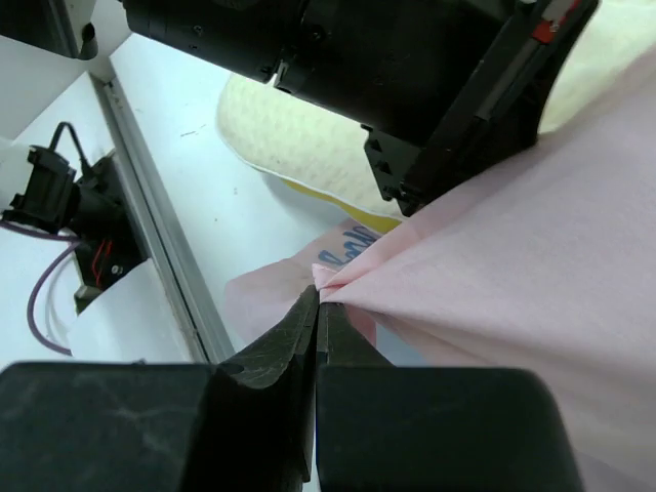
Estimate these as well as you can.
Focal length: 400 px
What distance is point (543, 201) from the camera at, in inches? Roughly 6.5 in from the viewpoint.
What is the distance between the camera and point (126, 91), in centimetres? 60.8 cm from the camera.
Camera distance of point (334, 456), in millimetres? I'd estimate 29 mm.
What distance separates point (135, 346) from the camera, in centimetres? 44.6 cm from the camera.
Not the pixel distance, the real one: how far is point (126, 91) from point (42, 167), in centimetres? Straight line: 24.8 cm.
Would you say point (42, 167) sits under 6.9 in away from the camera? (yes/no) no
